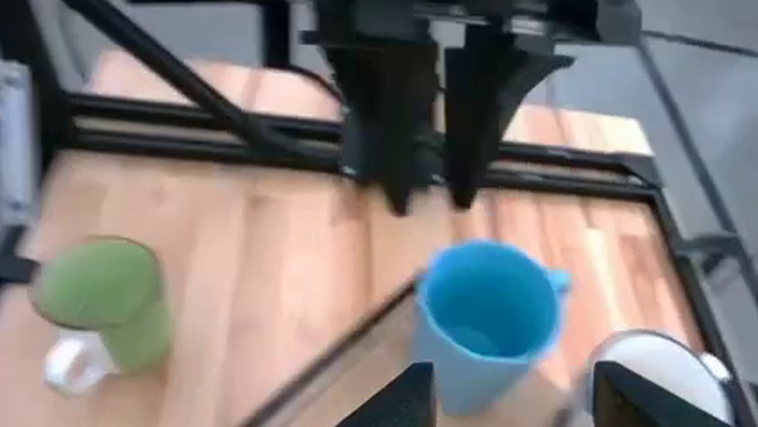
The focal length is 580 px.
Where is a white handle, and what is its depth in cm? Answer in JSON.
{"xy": [79, 367], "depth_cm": 44.0}
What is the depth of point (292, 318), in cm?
57.8
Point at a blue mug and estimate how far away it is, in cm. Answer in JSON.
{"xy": [488, 297], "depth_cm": 39.9}
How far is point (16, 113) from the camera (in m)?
0.558
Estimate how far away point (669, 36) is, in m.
3.023
